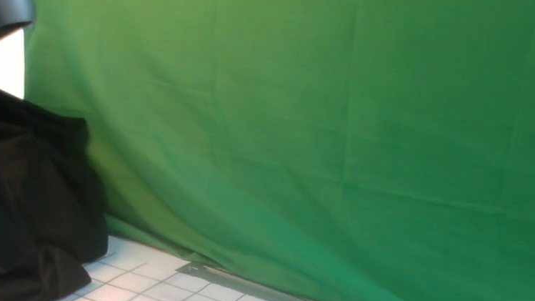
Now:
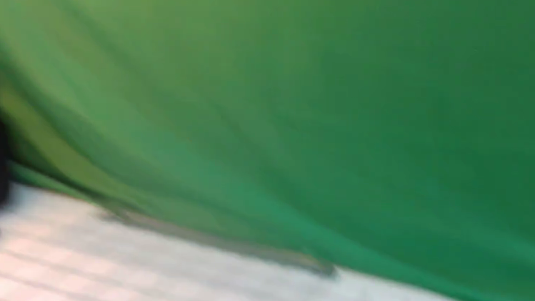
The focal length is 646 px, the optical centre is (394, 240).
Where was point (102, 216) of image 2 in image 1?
[184, 269]
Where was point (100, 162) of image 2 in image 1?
[186, 219]
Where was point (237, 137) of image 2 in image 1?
[312, 203]
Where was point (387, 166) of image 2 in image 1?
[452, 238]
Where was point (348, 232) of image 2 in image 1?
[411, 298]
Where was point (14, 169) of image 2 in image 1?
[107, 220]
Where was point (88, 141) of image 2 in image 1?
[176, 199]
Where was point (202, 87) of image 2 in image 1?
[283, 156]
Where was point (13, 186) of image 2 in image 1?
[107, 237]
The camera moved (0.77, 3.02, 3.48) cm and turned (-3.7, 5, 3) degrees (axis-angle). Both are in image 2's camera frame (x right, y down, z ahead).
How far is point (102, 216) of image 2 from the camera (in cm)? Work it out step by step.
Match in image 1: (184, 269)
Lens distortion: small
Without the rotation = (184, 269) rotated by (3.7, -5, -3) degrees = (121, 240)
Disparity in y = 240 − 216 = 24 px
Pixels from centre = 240 − 240 = 0 px
Depth = (focal length × move down − pixels from centre × move ahead) / disparity = (646 × 3.02 − 0 × 3.48) / 24 = (1950.92 − 0) / 24 = 1950.92 / 24 = 81.3 cm
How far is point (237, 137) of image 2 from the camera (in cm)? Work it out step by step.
Match in image 1: (312, 203)
Lens distortion: small
Without the rotation = (312, 203) rotated by (3.7, -5, -3) degrees = (250, 166)
Disparity in y = 166 − 137 = 29 px
Pixels from centre = 166 − 240 = -74 px
Depth = (focal length × move down − pixels from centre × move ahead) / disparity = (646 × 3.02 − (-74) × 3.48) / 29 = (1950.92 − (-257.52)) / 29 = 2208.44 / 29 = 76.2 cm
